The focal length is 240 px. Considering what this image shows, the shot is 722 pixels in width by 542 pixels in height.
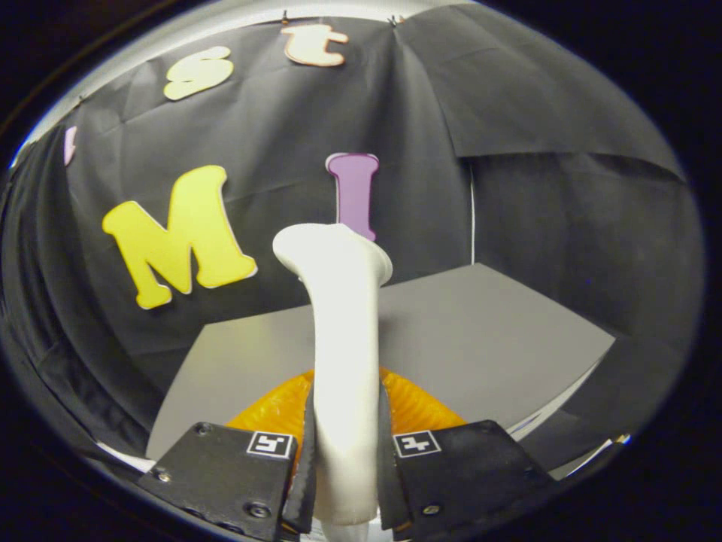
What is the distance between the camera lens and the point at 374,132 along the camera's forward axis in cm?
54.7

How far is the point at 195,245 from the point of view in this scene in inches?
18.42

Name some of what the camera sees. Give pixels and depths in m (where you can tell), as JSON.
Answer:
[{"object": "orange ribbed garment", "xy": [414, 403], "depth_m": 0.092}, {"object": "white garment steamer", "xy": [343, 346]}, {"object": "black cloth walls", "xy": [538, 196], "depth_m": 0.433}, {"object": "grey table", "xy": [501, 339], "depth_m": 0.238}]

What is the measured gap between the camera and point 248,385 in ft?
0.708

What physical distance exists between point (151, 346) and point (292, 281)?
1.681 feet

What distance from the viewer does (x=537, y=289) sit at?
0.525 meters

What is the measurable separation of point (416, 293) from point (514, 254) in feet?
1.269

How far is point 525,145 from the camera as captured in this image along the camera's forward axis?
0.369 metres

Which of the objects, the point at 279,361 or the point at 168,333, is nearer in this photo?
the point at 279,361

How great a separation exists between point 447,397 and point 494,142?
1.963 ft

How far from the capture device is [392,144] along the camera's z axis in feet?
1.890

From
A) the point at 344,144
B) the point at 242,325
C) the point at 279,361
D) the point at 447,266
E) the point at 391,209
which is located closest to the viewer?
the point at 279,361

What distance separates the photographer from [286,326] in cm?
34.7

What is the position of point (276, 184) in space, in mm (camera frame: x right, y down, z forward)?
(-195, -234, 508)

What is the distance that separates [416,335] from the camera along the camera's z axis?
0.277 meters

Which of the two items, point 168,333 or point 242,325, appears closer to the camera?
point 242,325

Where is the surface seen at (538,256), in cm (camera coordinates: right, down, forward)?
(45.8, -4.5, 49.6)

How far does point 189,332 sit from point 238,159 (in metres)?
0.528
